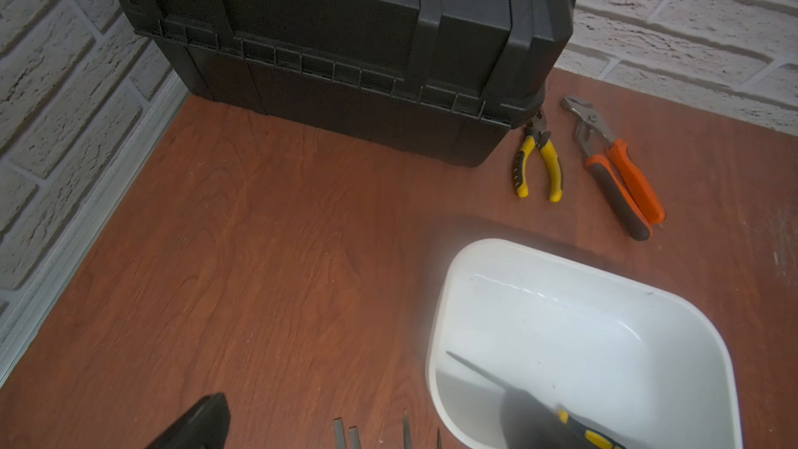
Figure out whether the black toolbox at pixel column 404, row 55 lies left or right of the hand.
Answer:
right
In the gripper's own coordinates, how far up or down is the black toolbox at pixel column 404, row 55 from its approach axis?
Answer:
up: 10.1 centimetres
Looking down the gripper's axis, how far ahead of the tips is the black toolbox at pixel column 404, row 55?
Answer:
about 23.9 centimetres
